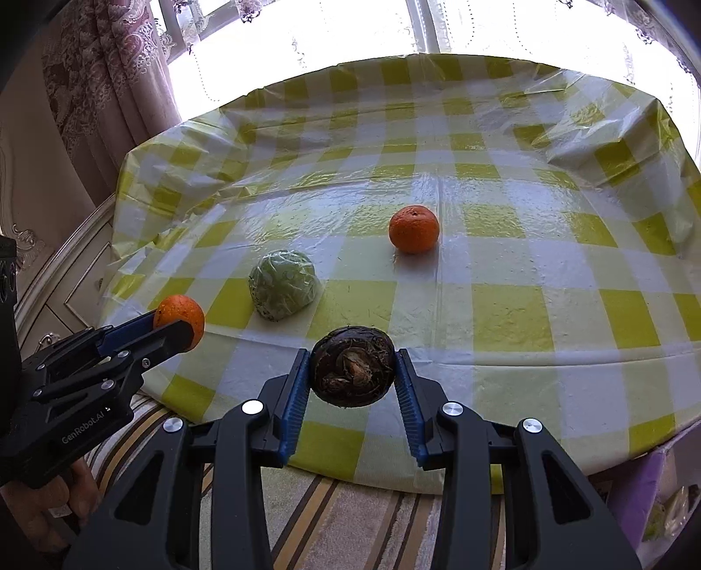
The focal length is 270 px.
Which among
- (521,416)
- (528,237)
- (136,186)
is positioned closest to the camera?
(521,416)

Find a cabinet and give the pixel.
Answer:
(57,281)

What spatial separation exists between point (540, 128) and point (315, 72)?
46.8cm

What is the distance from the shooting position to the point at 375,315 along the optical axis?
186 mm

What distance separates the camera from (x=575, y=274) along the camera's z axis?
0.163 m

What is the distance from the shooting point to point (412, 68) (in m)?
0.404

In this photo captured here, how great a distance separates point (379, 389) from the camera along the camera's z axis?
108 mm

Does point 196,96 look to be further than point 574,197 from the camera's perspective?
Yes

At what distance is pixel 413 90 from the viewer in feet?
1.403

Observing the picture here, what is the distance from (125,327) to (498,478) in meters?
0.240

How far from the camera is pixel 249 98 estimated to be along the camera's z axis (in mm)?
502

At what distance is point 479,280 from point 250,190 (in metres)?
0.381

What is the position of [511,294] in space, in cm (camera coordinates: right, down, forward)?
(11.3, 0.3, 16.9)

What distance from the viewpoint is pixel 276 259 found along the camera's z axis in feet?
0.651

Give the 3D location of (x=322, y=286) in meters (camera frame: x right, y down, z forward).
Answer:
(-0.024, -0.004, 0.217)

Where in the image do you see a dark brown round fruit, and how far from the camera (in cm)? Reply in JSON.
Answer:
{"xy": [353, 367], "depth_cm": 10.5}

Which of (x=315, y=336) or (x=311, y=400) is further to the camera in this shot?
(x=315, y=336)

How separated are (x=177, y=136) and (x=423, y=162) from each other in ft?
1.608

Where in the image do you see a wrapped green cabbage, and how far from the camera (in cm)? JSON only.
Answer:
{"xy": [286, 284], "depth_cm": 19.1}

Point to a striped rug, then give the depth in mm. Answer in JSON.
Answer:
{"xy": [351, 518], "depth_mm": 99}

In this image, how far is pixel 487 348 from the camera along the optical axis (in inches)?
5.85
